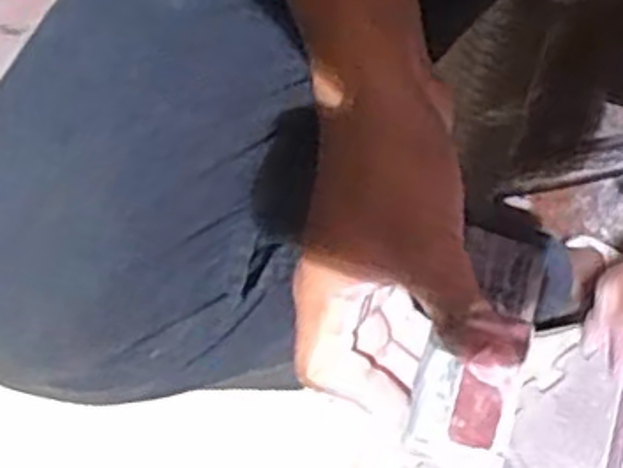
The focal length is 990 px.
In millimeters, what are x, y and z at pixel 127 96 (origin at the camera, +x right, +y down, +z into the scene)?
(-73, -55, 404)

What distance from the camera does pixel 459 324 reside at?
37.3 centimetres

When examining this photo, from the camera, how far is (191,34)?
0.409m

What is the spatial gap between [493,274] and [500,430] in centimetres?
6.5

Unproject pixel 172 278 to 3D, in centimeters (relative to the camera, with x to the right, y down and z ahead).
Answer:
(-5.7, 1.8, 41.1)

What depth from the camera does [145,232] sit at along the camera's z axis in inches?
15.85

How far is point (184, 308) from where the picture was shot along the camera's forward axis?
1.394 feet

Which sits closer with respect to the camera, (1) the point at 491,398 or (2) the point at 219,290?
(1) the point at 491,398

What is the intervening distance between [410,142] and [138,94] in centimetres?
11.3

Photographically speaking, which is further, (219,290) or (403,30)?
(219,290)

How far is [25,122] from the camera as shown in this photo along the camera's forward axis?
0.410 metres

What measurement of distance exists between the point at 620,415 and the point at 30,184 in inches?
12.20

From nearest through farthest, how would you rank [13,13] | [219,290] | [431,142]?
[431,142], [219,290], [13,13]

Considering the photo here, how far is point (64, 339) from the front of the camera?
403mm

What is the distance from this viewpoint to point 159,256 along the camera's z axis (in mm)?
404

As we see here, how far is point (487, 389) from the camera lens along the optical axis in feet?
1.256

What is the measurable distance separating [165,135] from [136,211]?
33mm

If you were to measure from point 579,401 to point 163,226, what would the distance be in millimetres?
245

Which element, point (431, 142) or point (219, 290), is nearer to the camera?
point (431, 142)

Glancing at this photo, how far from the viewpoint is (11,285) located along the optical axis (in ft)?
1.305

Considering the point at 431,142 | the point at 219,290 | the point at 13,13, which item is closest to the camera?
the point at 431,142

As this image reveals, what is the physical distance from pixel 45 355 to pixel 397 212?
0.153 m

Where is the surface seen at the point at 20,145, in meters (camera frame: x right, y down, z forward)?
(-0.117, -0.035, 0.407)
